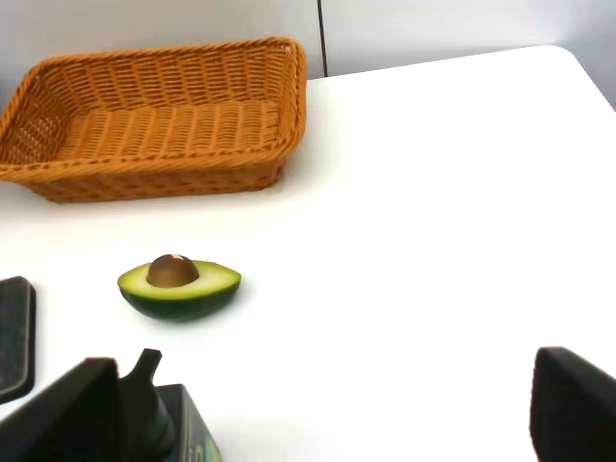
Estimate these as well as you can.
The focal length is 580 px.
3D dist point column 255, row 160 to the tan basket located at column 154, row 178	0.098 meters
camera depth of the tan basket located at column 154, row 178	0.520 meters
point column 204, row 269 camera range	0.458 meters
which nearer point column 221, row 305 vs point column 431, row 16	point column 221, row 305
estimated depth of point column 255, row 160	0.489 meters
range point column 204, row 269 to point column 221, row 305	0.033 meters
